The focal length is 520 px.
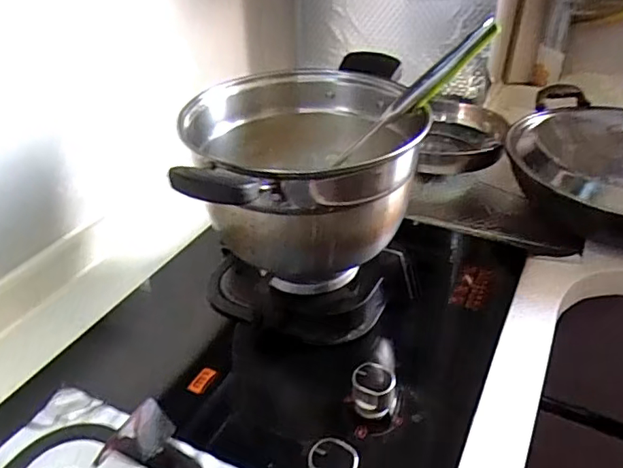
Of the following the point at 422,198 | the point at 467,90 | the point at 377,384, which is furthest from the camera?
the point at 467,90

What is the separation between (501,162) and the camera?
0.999 meters

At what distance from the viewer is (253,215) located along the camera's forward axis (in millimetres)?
546

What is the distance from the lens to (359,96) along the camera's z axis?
0.755 m

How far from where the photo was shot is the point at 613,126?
33.24 inches

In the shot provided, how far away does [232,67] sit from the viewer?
1643 mm

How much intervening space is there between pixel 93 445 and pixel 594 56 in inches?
49.75

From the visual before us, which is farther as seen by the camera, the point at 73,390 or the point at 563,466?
the point at 563,466

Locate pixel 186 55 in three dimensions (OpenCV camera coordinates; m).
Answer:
(-0.352, -0.503, 1.479)

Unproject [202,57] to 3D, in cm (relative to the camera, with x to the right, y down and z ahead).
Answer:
(-32.0, -51.7, 153.7)

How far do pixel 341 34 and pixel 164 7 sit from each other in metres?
0.418

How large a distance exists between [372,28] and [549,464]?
1128 millimetres

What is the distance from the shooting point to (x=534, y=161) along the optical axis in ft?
2.817

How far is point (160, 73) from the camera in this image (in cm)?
155.8

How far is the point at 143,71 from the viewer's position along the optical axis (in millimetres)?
1540

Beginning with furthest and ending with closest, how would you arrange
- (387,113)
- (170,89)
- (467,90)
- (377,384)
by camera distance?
1. (170,89)
2. (467,90)
3. (387,113)
4. (377,384)

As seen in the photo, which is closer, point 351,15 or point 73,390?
point 73,390

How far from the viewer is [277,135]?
0.770 meters

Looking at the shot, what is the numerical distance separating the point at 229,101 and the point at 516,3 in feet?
2.902

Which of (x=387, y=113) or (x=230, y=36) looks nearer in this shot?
(x=387, y=113)

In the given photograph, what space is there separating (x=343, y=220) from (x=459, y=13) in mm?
729

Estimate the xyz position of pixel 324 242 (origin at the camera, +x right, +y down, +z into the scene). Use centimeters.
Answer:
(1.4, 0.9, 58.4)

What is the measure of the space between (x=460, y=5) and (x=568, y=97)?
28.3cm
